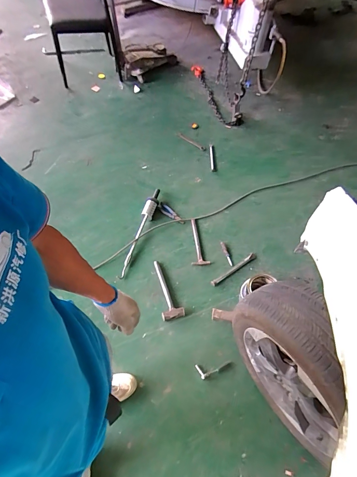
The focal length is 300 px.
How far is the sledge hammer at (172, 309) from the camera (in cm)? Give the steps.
Opposite edges: (157, 261), (166, 321)
True size across the view ≈ 31.5 cm
Apparent size = √((166 - 157)² + (321 - 261)²) = 61 px
Depth = focal length × true size / apparent size = 300 × 31.5 / 61 = 154.9 cm
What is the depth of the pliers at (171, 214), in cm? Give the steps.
Opposite edges: (158, 204), (183, 223)
True size across the view ≈ 19.0 cm
Apparent size = √((183 - 158)² + (223 - 204)²) = 31 px
Depth = focal length × true size / apparent size = 300 × 19.0 / 31 = 183.9 cm
